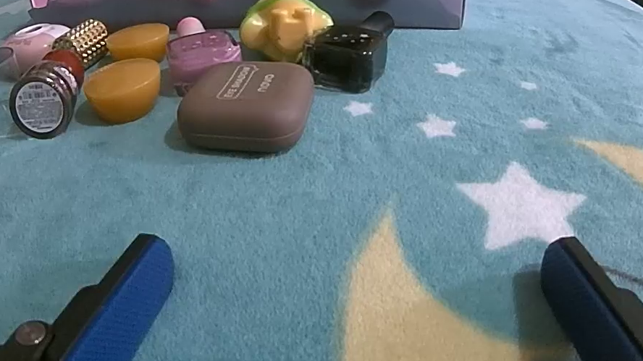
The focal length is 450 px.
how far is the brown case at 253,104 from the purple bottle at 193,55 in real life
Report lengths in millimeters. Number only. 60
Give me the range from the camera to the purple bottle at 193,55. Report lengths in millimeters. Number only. 194
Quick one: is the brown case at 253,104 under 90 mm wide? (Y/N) Y
